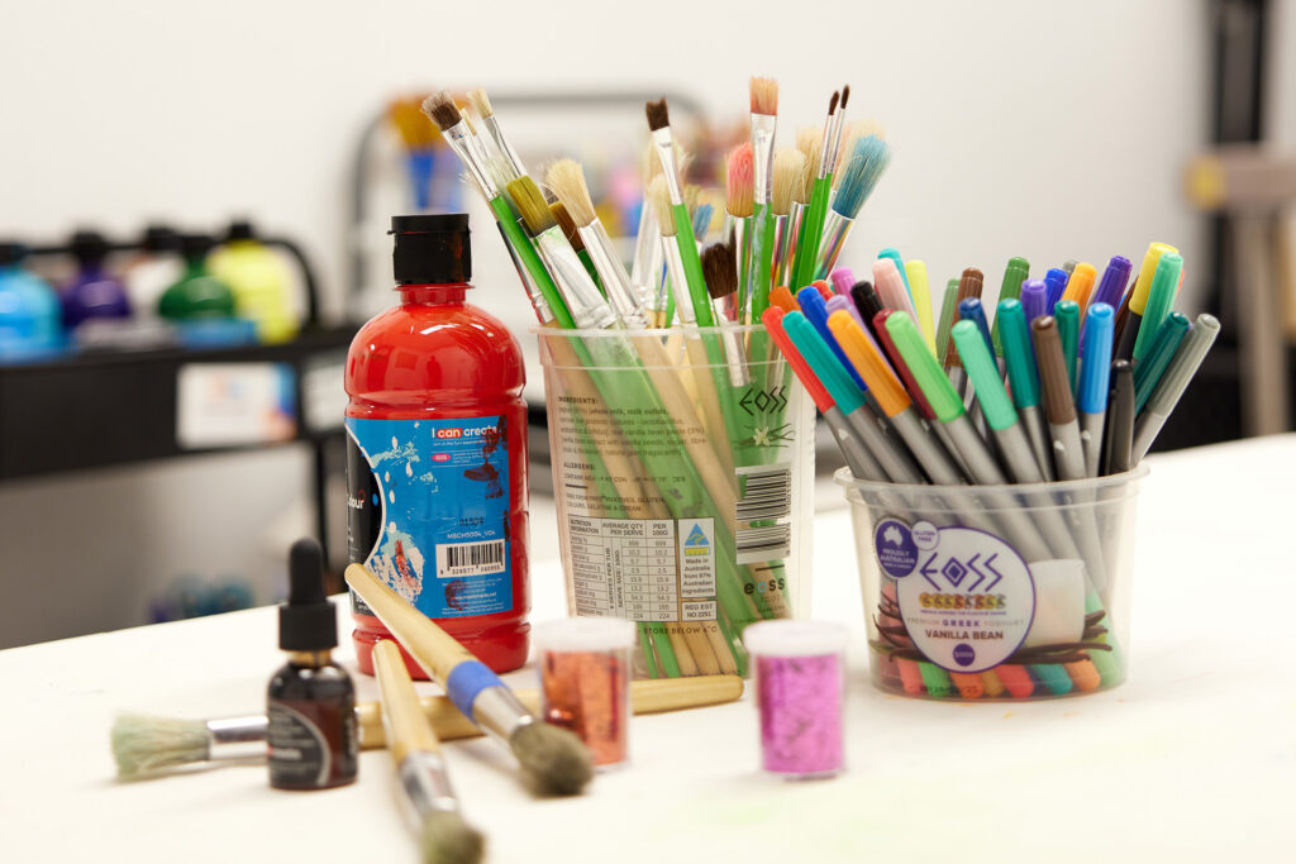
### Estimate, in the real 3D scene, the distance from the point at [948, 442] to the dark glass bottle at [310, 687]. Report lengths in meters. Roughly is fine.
0.27

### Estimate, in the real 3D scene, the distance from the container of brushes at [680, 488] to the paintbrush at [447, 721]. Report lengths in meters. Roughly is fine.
0.15

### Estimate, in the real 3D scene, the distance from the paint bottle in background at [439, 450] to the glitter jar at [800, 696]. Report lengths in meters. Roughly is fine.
0.21

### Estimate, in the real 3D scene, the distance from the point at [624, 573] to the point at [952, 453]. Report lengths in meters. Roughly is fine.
0.15

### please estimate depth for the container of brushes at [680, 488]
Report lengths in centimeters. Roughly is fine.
89

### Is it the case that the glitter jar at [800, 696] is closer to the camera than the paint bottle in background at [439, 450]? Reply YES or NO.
YES.

